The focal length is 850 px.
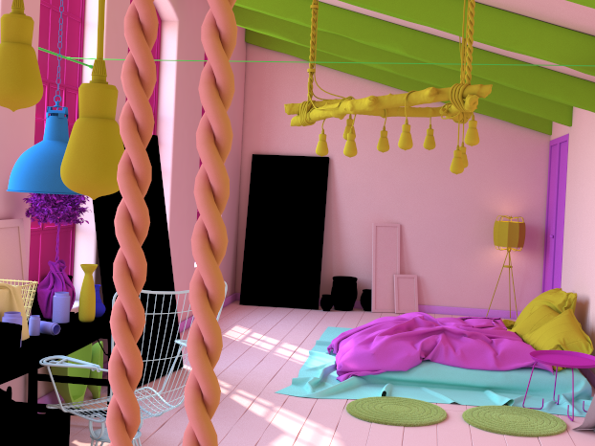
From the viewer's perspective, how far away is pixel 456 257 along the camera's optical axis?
40.2ft

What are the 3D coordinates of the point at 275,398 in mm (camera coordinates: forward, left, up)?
(7177, 186, -1470)

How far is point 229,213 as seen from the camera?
1212 centimetres

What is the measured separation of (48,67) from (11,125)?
3.66 feet

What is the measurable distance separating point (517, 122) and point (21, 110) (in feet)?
25.7

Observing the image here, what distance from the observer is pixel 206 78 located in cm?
33

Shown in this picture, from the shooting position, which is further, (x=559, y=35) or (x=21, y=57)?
(x=559, y=35)

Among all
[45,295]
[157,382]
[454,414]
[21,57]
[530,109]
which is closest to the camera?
[21,57]

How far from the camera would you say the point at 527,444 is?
20.2 ft

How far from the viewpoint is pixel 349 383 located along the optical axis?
7.62 m

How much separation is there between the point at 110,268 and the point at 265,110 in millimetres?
5916

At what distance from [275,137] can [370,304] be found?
9.32 feet

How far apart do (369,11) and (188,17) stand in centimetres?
233

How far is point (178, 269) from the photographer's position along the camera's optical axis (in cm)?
984

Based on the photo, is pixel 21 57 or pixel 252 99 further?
pixel 252 99

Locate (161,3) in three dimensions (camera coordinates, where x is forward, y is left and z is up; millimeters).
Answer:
(9003, 1449, 2337)

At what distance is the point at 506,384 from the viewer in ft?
25.2

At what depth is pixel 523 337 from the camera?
8456mm

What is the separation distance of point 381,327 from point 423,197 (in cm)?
396

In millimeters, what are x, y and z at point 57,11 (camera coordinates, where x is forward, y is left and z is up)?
(6843, 1928, 1708)

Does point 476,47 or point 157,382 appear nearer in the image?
point 157,382

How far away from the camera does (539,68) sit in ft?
27.6

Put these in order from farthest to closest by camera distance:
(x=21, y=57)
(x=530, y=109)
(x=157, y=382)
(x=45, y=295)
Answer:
1. (x=530, y=109)
2. (x=157, y=382)
3. (x=45, y=295)
4. (x=21, y=57)
